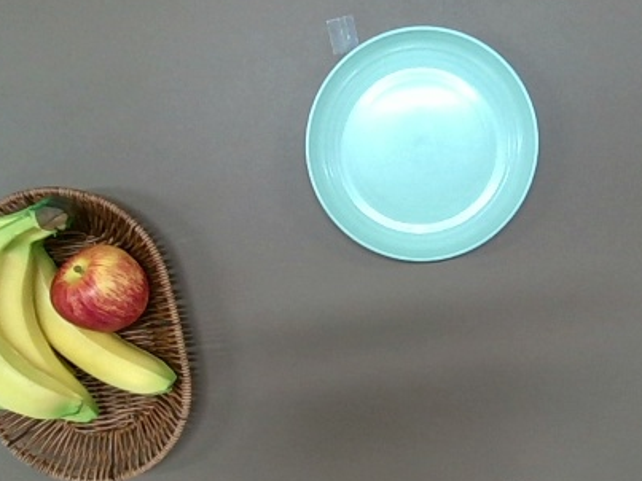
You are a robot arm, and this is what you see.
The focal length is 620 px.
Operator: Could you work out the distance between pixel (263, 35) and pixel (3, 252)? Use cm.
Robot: 28.3cm.
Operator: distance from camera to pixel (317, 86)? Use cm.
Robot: 55.4cm.
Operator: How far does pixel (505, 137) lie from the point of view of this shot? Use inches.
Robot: 20.9in.
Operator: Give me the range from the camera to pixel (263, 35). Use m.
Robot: 0.555m.
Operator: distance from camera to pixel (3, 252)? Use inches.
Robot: 20.3in.
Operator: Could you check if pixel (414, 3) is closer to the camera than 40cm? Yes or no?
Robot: No.
